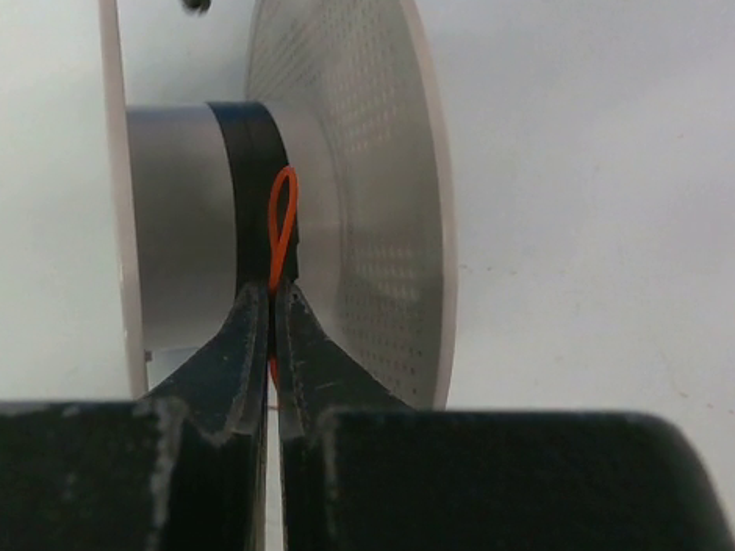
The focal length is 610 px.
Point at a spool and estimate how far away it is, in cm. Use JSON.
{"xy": [338, 105], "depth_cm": 17.3}
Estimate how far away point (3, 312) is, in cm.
28.2
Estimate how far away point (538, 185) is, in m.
0.360
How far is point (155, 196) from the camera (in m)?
0.168
